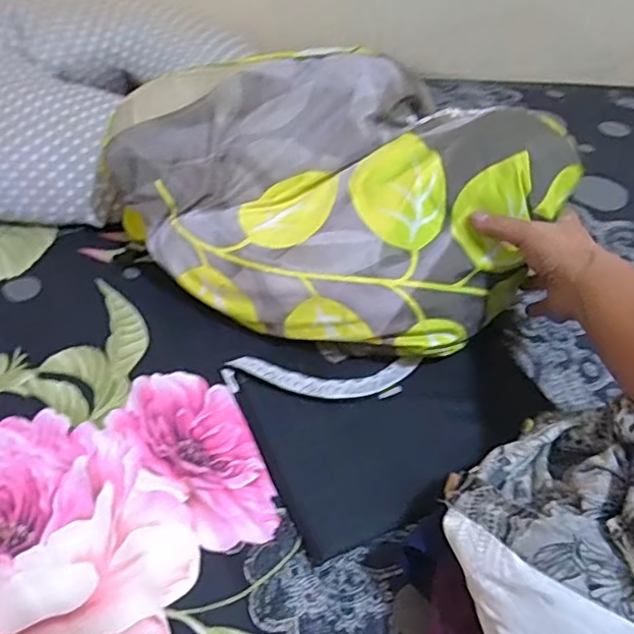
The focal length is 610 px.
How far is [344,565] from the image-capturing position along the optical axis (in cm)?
47.1

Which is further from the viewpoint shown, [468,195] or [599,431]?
[468,195]

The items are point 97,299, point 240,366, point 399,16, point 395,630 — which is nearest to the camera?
point 395,630

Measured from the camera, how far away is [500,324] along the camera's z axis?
0.629m

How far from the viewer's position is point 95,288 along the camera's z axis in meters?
0.645

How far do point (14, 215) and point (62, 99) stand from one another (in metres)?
0.146

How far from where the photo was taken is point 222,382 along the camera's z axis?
57.0 centimetres

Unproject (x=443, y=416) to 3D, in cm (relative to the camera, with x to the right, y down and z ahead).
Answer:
(11.5, 9.1, 55.2)

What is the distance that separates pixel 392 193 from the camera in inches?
21.79

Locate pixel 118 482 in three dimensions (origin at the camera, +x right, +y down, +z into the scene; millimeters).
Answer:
(-163, 136, 504)

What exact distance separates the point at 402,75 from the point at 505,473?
45.1cm

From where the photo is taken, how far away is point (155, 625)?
0.438m

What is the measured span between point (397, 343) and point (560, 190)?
0.656ft

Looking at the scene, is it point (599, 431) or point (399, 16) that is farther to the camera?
point (399, 16)

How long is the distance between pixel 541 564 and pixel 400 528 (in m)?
0.178

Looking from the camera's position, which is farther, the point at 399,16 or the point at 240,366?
the point at 399,16

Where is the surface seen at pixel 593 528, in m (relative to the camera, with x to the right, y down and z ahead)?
(0.145, 0.111, 0.316)

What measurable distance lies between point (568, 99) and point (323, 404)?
764 mm

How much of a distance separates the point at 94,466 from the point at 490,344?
389 millimetres

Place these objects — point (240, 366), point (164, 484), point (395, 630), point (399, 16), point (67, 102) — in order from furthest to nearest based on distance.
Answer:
point (399, 16) > point (67, 102) > point (240, 366) > point (164, 484) > point (395, 630)

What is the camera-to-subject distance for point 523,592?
0.319 metres

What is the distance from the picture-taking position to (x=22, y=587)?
0.446 metres

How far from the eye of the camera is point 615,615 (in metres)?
0.290
